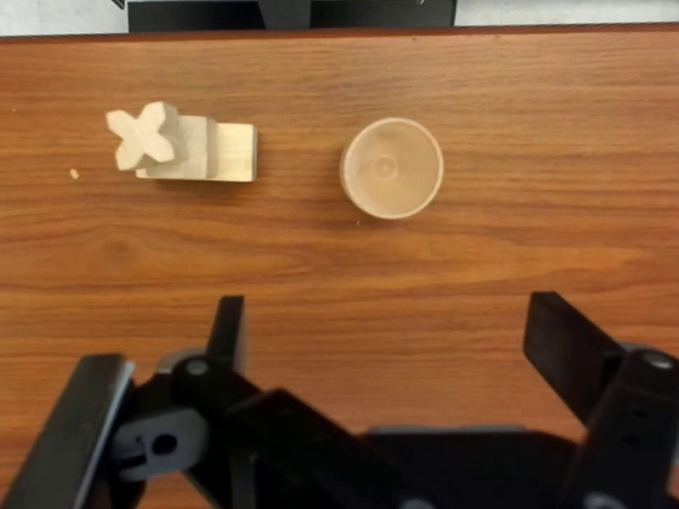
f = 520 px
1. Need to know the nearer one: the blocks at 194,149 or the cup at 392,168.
blocks
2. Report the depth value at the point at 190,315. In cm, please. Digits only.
31.1
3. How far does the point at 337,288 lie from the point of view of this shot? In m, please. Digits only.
0.312
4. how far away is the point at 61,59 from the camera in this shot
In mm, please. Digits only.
283
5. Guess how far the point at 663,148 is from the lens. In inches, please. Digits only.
12.1
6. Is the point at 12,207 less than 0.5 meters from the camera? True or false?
True
